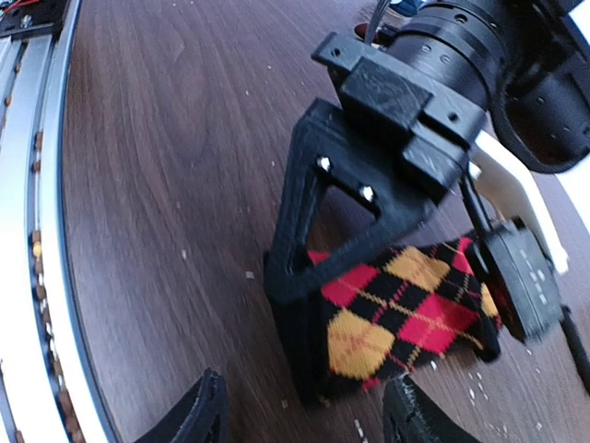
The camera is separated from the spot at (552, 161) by 140 mm.
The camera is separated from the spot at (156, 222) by 147 mm.
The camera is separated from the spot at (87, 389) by 96 mm.
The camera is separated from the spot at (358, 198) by 123 mm.
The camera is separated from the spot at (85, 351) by 104 mm.
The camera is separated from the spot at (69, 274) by 117 mm.
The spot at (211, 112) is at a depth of 199 mm.
